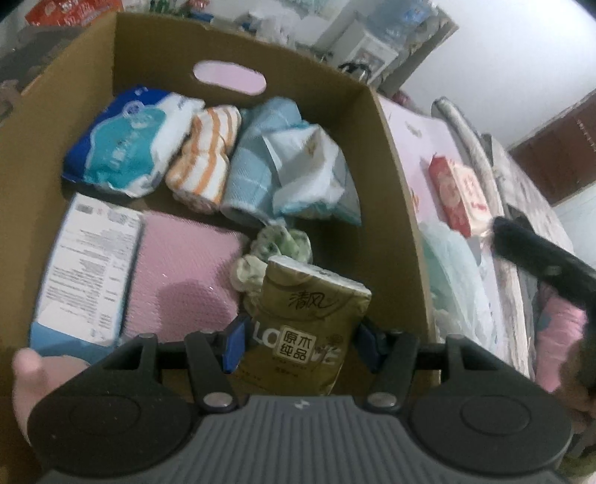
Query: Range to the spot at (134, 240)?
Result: It's 0.179 metres away.
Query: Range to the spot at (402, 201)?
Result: It's 0.196 metres away.
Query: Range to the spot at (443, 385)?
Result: It's 0.062 metres away.
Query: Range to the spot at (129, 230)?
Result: It's 0.179 metres away.
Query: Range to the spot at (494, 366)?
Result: It's 0.070 metres away.
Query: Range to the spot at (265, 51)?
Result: It's 0.218 metres away.
